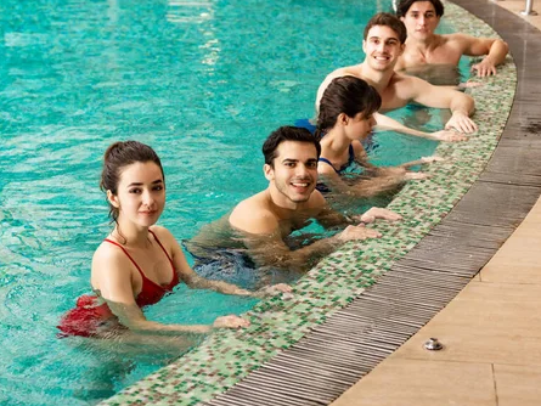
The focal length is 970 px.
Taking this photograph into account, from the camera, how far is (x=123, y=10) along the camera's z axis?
10.0 meters

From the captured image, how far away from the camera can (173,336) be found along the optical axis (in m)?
3.64

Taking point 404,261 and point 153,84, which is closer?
point 404,261

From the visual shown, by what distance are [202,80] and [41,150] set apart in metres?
1.85

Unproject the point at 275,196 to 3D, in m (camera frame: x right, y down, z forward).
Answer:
(0.02, -0.03, 4.53)

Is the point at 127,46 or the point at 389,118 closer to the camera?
the point at 389,118

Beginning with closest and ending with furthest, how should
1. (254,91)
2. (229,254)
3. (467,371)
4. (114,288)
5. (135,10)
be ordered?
(467,371)
(114,288)
(229,254)
(254,91)
(135,10)

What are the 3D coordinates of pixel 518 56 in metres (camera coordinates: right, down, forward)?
(1.91, -1.13, 7.52)

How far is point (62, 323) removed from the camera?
410 centimetres

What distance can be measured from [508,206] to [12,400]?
7.77ft

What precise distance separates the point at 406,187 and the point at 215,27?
4.97 m

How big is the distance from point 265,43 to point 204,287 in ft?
17.0

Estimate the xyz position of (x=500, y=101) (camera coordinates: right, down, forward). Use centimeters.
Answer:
(149, -66, 633)

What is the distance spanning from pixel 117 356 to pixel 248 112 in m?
3.64

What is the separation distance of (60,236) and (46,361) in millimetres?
1321

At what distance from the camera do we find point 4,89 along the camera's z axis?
757 centimetres

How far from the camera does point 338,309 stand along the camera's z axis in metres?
3.54

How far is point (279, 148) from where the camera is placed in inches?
169

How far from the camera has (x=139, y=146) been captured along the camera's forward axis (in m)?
3.73

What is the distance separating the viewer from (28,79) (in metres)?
7.85

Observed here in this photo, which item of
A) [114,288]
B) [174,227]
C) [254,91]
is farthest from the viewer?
[254,91]

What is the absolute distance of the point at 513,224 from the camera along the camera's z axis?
4.31 metres

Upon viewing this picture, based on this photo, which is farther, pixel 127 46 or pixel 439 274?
pixel 127 46
